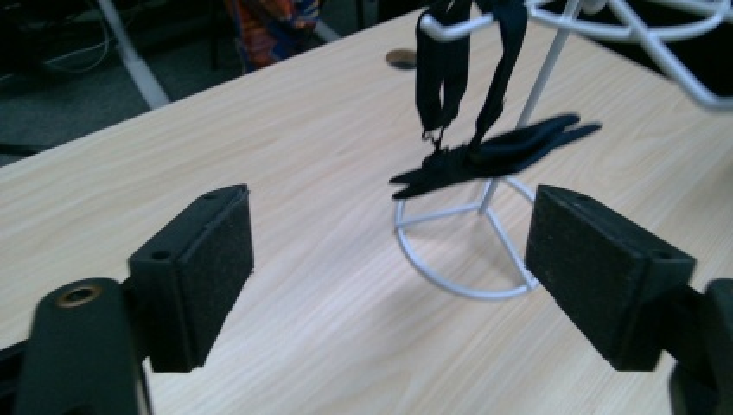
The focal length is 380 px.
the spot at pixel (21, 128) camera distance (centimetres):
138
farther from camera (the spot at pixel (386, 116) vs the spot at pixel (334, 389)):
spot at pixel (386, 116)
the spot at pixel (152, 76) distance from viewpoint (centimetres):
152
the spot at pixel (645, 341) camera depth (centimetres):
7
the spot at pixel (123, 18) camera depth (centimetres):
169
